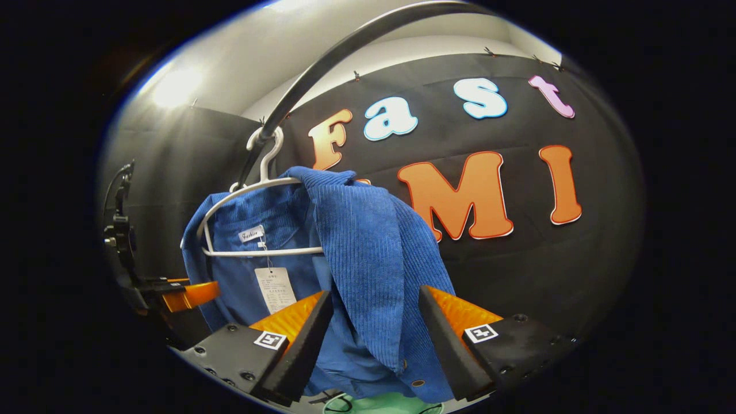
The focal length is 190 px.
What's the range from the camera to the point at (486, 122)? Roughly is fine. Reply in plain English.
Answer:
The estimated depth of the point at (486, 122) from the camera is 50 cm.
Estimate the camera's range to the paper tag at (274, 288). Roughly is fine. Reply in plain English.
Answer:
The paper tag at (274, 288) sits 22 cm from the camera.
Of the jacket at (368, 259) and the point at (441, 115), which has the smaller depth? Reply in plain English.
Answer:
Of the two, the jacket at (368, 259) and the point at (441, 115), the one nearest the camera is the jacket at (368, 259).
